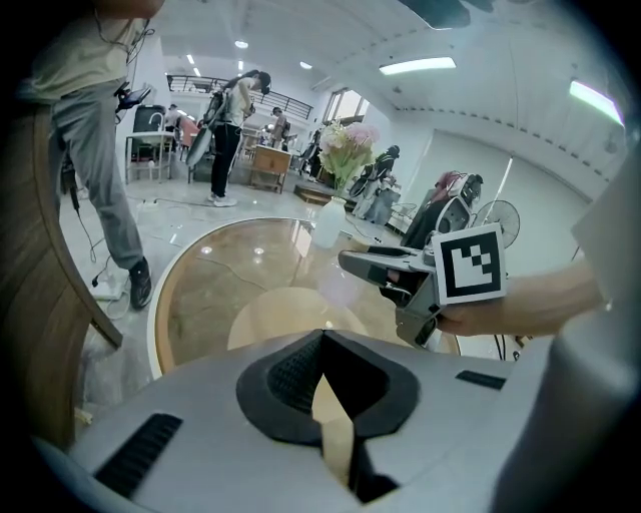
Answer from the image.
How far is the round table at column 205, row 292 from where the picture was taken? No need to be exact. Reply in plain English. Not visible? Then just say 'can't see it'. Measured from the camera, the round table at column 205, row 292 is 203 millimeters away.
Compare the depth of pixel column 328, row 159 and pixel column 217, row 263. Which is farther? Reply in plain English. Of pixel column 328, row 159 and pixel column 217, row 263, the more distant from the viewpoint is pixel column 328, row 159.
